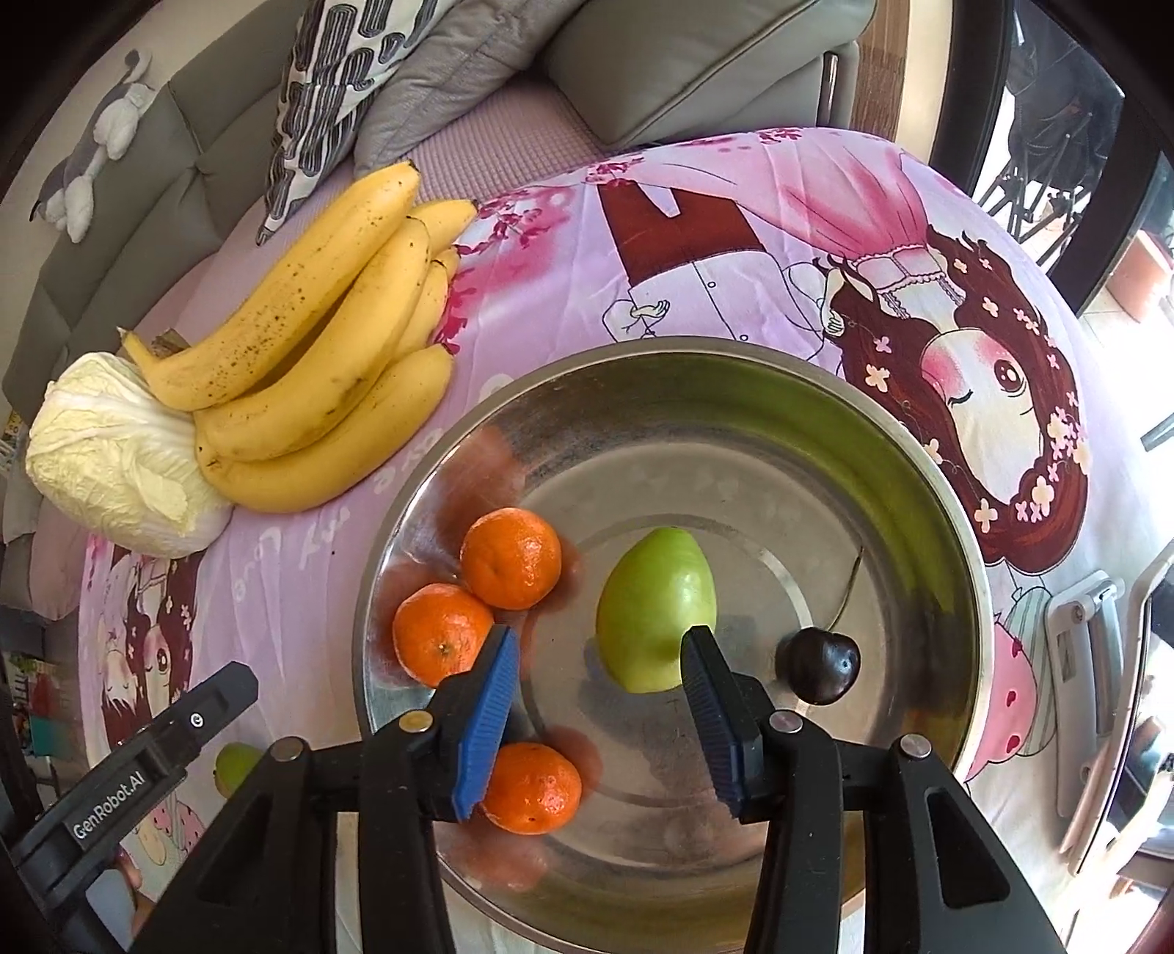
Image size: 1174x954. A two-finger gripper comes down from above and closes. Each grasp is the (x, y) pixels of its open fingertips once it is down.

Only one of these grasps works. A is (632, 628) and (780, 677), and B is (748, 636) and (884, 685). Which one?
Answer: B

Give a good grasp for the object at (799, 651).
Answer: [[800, 732], [831, 600]]

